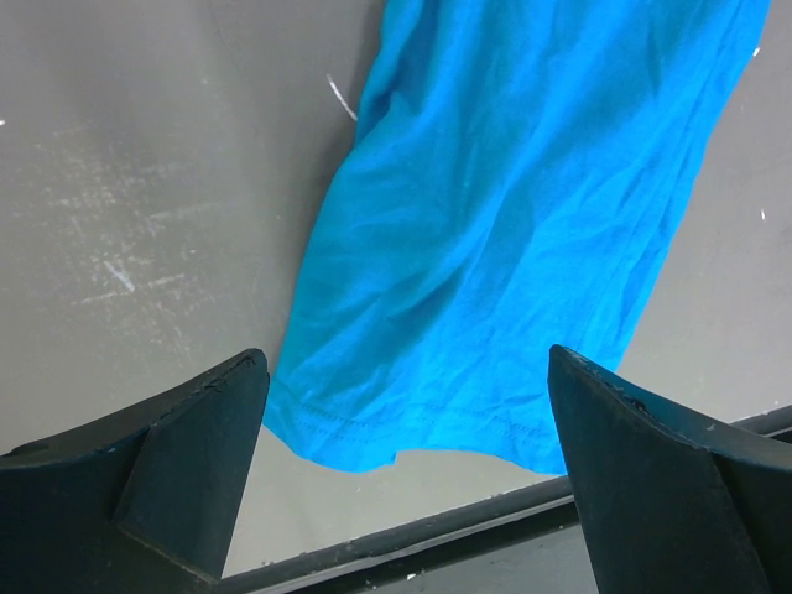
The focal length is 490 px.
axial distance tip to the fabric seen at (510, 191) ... 6.8 cm
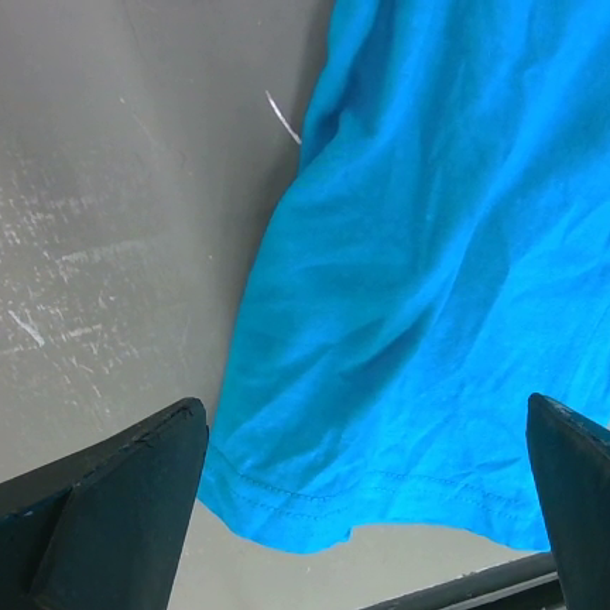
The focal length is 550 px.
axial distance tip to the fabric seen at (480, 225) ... 6.3 cm
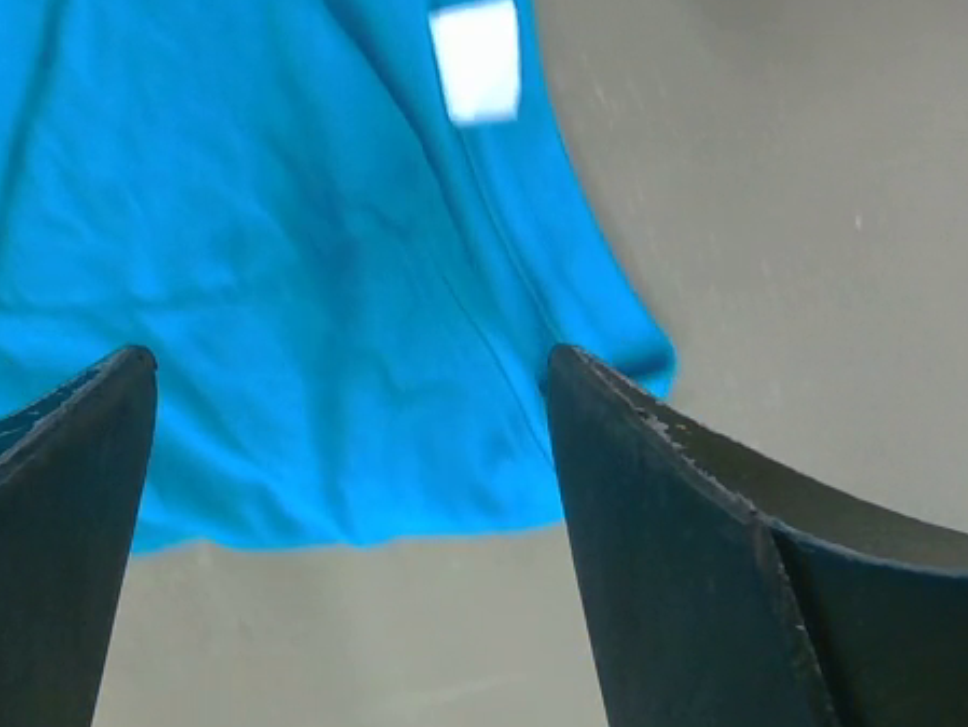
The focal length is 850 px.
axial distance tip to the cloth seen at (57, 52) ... 8.9 cm
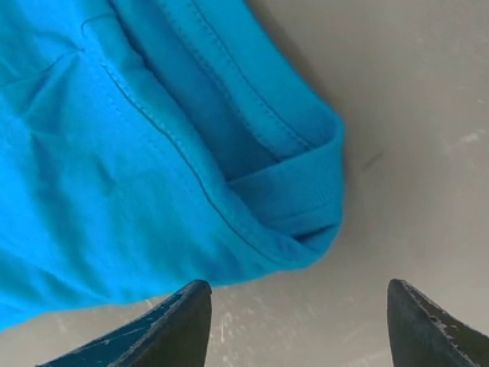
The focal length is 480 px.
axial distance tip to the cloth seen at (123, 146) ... 3.0 cm
